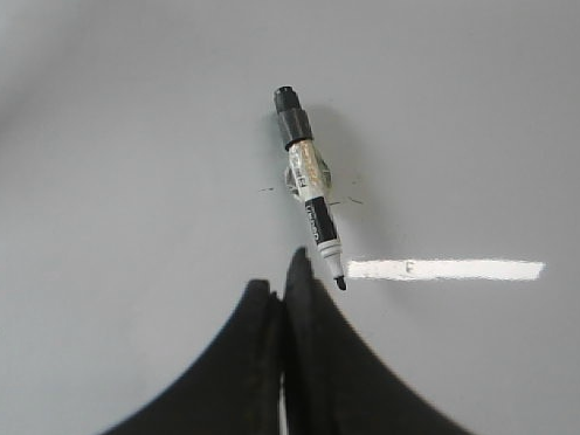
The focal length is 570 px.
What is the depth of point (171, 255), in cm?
37.8
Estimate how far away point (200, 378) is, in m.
0.082
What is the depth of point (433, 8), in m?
0.408
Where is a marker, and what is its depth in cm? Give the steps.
Position in the image: (305, 163)
Edges: (283, 86), (343, 289)
Apparent size = sqrt((343 - 283)^2 + (289 - 86)^2) = 212 px
True size: about 13.6 cm
Distance = focal length * true size / apparent size = 570 * 13.6 / 212 = 36.6 cm
